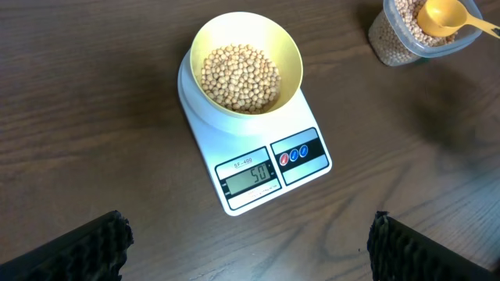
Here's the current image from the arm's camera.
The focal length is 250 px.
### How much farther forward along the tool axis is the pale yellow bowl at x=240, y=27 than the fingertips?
The fingertips would draw even with the pale yellow bowl at x=240, y=27 after a forward move of 245 mm.

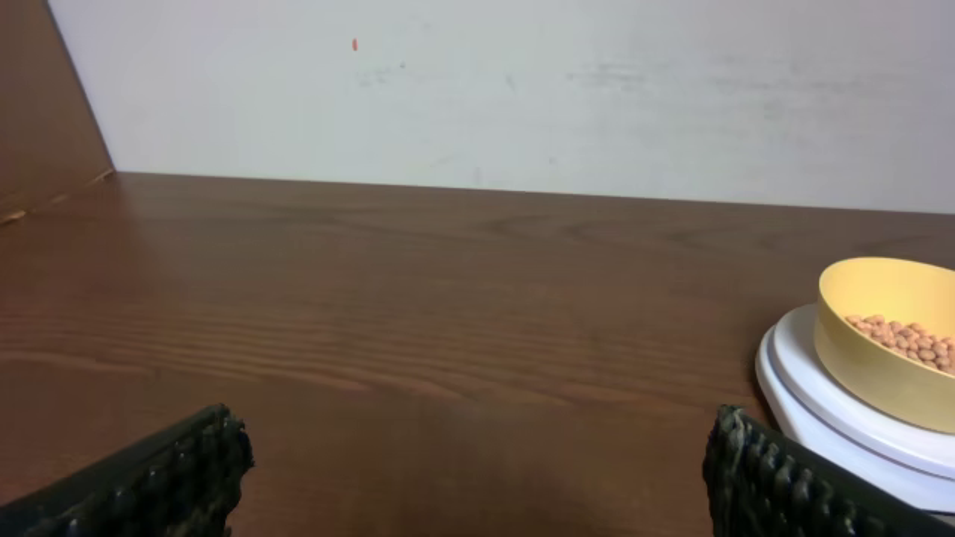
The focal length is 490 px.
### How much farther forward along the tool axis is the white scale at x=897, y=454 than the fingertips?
The fingertips would draw even with the white scale at x=897, y=454 after a forward move of 112 mm.

